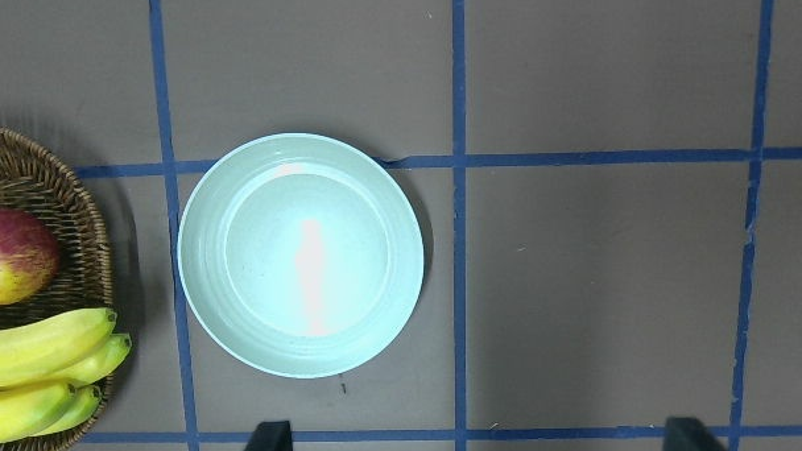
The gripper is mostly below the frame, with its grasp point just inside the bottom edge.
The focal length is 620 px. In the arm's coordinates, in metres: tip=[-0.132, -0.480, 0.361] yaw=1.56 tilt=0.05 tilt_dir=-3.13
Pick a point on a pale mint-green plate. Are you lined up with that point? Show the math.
Pale mint-green plate: pixel (300, 249)
Going straight down, the gripper lands at: (457, 261)
Error right in the image ≈ -0.130 m
Error up in the image ≈ 0.011 m
Image right, in the arm's axes = (cos(yaw), sin(yaw)) = (cos(1.56), sin(1.56)) = (0.011, 1.000)
Image up, in the arm's axes = (-sin(yaw), cos(yaw)) = (-1.000, 0.011)
Move = error right × image right + error up × image up = -0.130 × (0.011, 1.000) + 0.011 × (-1.000, 0.011) = (-0.012, -0.130) m
New position = tip + move = (-0.132, -0.480) + (-0.012, -0.130) = (-0.144, -0.610) m
Length of the move = √((-0.012)² + (-0.130)²) = 0.131 m
Lined up (within 0.02 m)? 0.131 ≥ 0.02, so no
